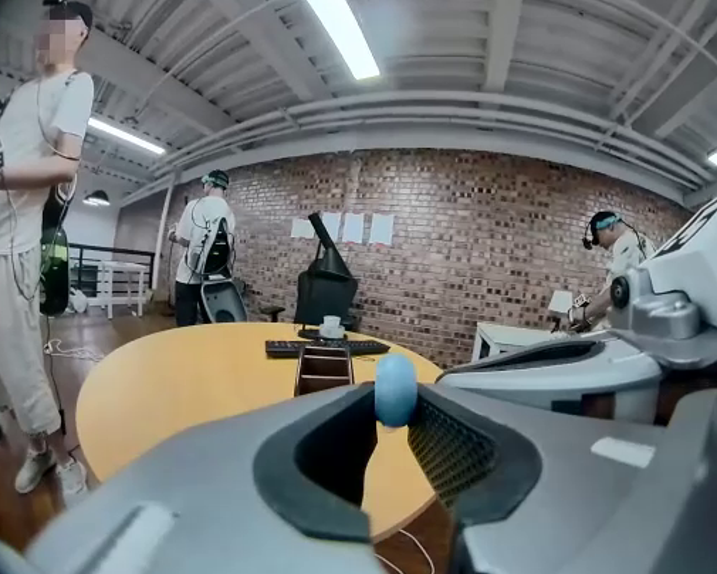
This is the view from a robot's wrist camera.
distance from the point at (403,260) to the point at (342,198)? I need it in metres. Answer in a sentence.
Measured point to point, the point at (403,260) and the point at (342,198) are 0.93 meters apart.
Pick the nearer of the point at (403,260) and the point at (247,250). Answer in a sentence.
Between the point at (403,260) and the point at (247,250), the one closer to the camera is the point at (403,260).
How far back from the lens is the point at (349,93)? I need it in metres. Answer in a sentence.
Along the camera's viewing axis, the point at (349,93) is 1.87 meters out.
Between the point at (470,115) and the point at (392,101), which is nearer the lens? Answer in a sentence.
In this photo, of the point at (392,101) and the point at (470,115), the one closer to the camera is the point at (470,115).
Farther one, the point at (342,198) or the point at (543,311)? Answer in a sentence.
Looking at the point at (342,198) and the point at (543,311), the one further back is the point at (342,198).
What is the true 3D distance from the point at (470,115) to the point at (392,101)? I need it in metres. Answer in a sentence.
Measured point to point, the point at (470,115) and the point at (392,101) are 0.81 meters apart.
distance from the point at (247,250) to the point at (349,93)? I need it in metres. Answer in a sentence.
As the crow flies, the point at (247,250) to the point at (349,93) is 2.23 meters.
